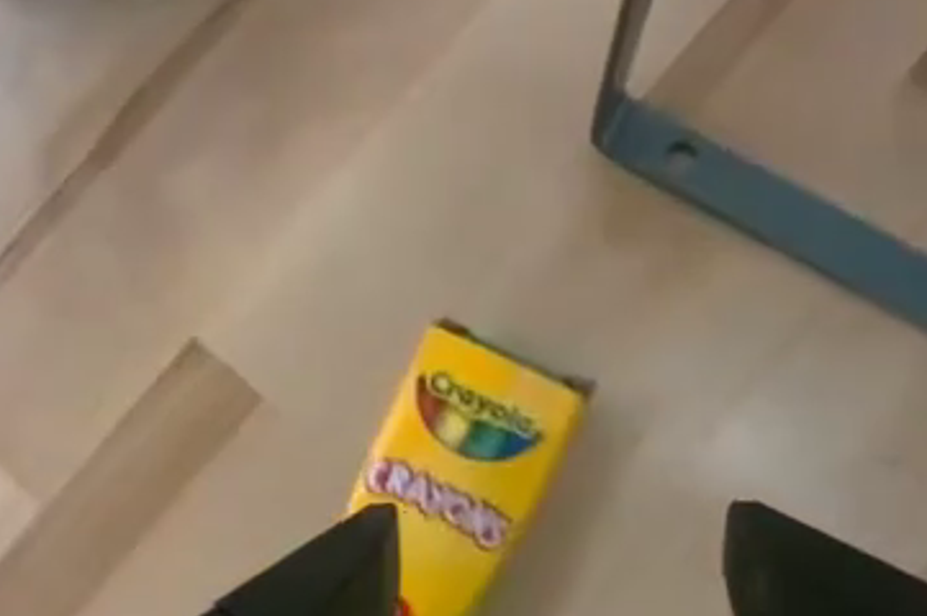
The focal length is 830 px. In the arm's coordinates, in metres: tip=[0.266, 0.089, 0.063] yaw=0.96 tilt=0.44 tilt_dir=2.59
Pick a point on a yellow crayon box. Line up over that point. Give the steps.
Yellow crayon box: at (481, 417)
Going straight down, the gripper lands at: (549, 503)
Gap right in the picture ≈ -0.015 m
Gap up in the picture ≈ 0.019 m
Picture right, in the arm's axes = (cos(yaw), sin(yaw)) = (cos(0.96), sin(0.96)) = (0.574, 0.819)
Picture up, in the arm's axes = (-sin(yaw), cos(yaw)) = (-0.819, 0.574)
Move = gap right × picture right + gap up × picture up = -0.015 × (0.574, 0.819) + 0.019 × (-0.819, 0.574) = (-0.024, -0.001) m
New position = tip + move = (0.266, 0.089) + (-0.024, -0.001) = (0.242, 0.088) m
Distance to move = √((-0.024)² + (-0.001)²) = 0.024 m
Lined up before the move (within 0.02 m)? 0.024 ≥ 0.02, so no
